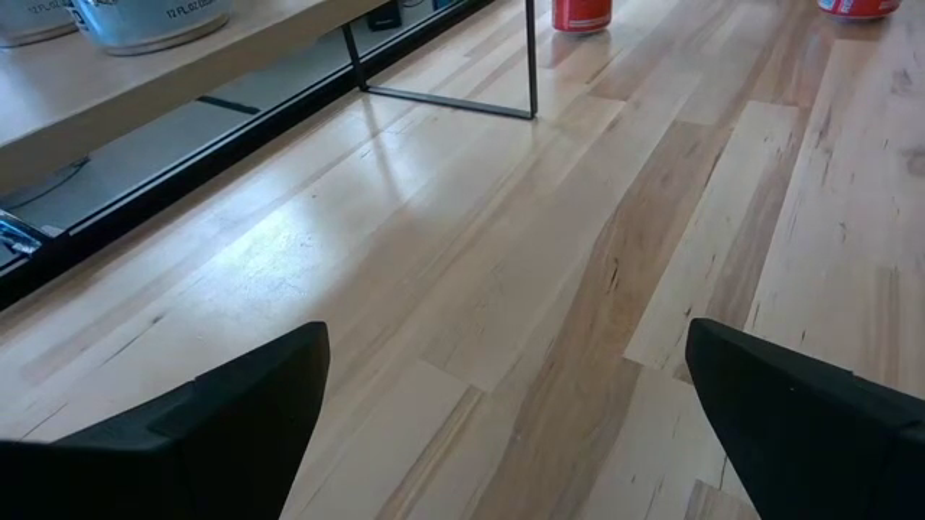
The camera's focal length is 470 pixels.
(1) How far away does the can at (133,26) sit from the point where this was shot?
Solution: About 6.7 inches from the camera.
(2) Aligning with the can at (133,26). Lateral correction? Vertical correction?
Solution: You'd go 5.2 inches left and 3.1 inches up.
